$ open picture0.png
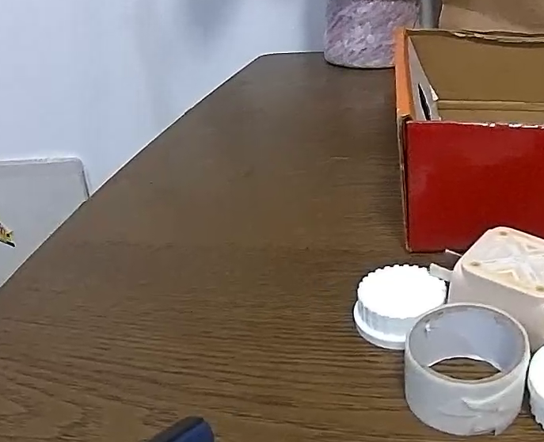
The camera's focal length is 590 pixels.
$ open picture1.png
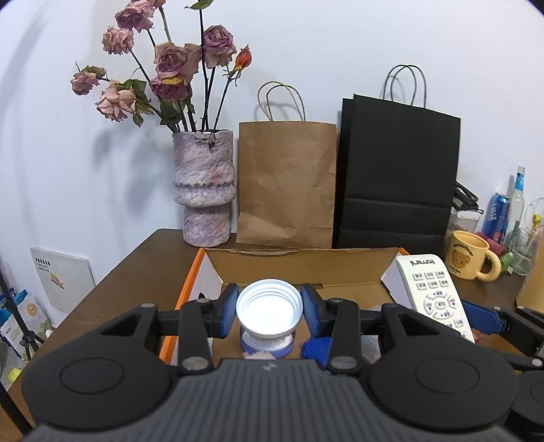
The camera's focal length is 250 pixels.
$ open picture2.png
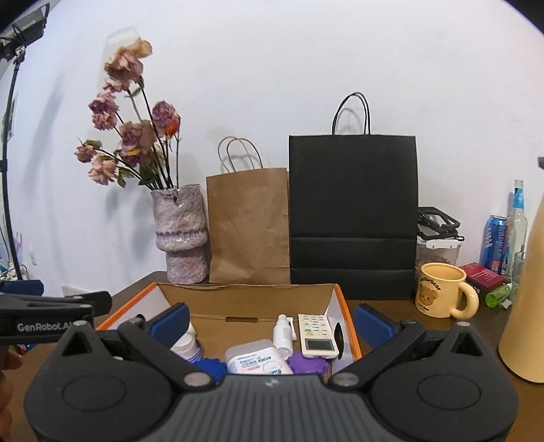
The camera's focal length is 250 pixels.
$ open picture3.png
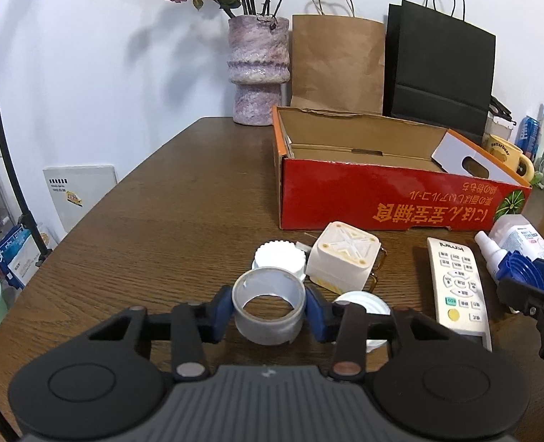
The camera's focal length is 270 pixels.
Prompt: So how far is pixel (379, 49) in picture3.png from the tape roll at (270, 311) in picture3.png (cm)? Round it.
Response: The estimated distance from the tape roll at (270, 311) in picture3.png to pixel (379, 49) in picture3.png is 58cm.

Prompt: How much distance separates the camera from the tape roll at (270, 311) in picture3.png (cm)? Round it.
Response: Seen from the camera, the tape roll at (270, 311) in picture3.png lies at a depth of 17cm.

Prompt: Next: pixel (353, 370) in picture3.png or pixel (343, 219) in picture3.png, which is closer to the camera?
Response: For pixel (353, 370) in picture3.png versus pixel (343, 219) in picture3.png, closer to the camera is pixel (353, 370) in picture3.png.

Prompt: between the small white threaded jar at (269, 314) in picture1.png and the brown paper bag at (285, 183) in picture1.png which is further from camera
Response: Between the small white threaded jar at (269, 314) in picture1.png and the brown paper bag at (285, 183) in picture1.png, the more distant from the lens is the brown paper bag.

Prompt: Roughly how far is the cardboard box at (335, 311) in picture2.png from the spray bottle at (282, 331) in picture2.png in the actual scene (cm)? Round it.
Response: The distance of the cardboard box at (335, 311) in picture2.png from the spray bottle at (282, 331) in picture2.png is about 9cm.

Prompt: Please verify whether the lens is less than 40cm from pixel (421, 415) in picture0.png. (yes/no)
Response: Yes.

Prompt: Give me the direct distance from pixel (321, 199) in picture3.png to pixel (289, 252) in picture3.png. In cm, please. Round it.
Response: In the real scene, pixel (321, 199) in picture3.png and pixel (289, 252) in picture3.png are separated by 6cm, point to point.

